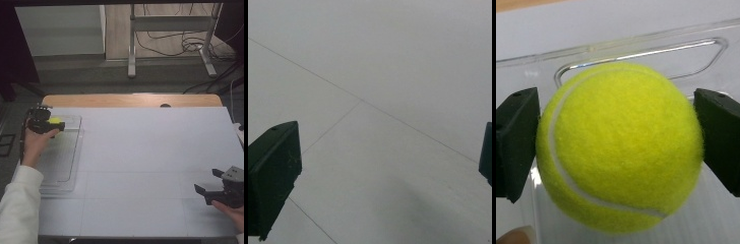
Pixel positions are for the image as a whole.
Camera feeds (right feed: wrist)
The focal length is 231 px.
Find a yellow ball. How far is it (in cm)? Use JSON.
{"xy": [619, 145], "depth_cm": 6.2}
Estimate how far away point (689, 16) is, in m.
0.199
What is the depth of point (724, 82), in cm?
17.4
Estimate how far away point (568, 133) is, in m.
0.066
